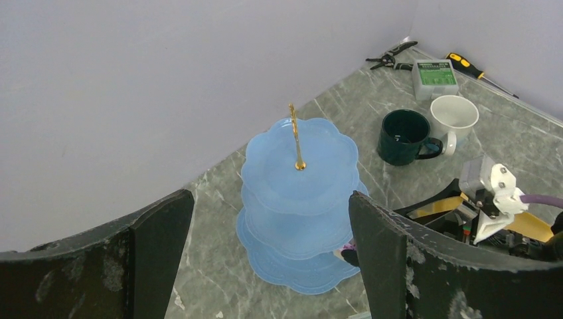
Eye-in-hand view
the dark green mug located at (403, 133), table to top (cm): 8.5
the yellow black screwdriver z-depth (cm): 75.0
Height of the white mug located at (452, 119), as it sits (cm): 8.9
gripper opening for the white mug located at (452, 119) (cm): 8.3
